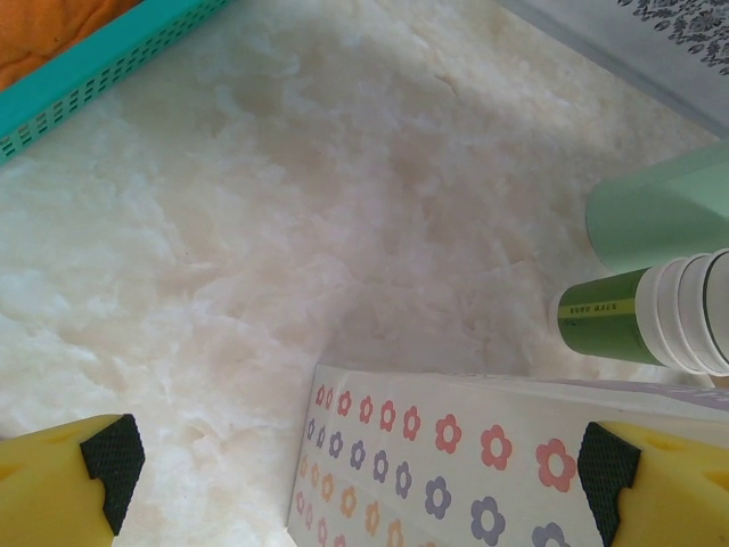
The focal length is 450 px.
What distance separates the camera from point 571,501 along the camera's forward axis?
0.114 m

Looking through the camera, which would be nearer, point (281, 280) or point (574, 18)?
point (281, 280)

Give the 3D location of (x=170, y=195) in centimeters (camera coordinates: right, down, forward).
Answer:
(-12.4, -5.5, 29.8)

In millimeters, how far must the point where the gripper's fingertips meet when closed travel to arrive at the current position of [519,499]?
64

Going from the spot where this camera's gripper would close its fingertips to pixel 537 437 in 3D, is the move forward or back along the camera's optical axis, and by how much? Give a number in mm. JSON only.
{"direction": "forward", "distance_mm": 34}

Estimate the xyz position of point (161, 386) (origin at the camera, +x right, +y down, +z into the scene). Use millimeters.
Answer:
(-123, 69, 280)

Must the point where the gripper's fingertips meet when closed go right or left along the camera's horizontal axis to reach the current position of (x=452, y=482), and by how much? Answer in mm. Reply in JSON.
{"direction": "right", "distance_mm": 32}

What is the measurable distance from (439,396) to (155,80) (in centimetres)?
27.9

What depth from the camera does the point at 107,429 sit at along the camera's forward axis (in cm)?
8.4

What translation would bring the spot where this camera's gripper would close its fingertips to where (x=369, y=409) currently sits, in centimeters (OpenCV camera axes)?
(0.6, 3.2, 13.1)

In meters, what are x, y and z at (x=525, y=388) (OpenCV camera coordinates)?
(0.054, 0.035, 0.142)

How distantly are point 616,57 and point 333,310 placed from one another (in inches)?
18.77

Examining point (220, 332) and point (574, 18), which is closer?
point (220, 332)

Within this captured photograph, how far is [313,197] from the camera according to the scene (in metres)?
0.339

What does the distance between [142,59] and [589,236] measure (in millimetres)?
425

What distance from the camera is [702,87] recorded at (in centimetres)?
56.0

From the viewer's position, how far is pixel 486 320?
1.272 feet

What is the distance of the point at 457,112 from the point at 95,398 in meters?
0.362

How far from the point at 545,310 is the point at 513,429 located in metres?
0.308

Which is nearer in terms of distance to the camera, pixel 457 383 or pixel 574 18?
pixel 457 383

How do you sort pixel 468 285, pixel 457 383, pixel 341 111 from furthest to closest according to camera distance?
pixel 468 285, pixel 341 111, pixel 457 383

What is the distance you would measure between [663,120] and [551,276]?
0.939 ft

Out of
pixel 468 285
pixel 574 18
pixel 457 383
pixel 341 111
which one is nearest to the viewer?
pixel 457 383

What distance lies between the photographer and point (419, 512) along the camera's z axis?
16.5cm

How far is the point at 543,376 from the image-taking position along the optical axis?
40.5 cm

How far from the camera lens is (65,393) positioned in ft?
0.849

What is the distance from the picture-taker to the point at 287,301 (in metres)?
0.320
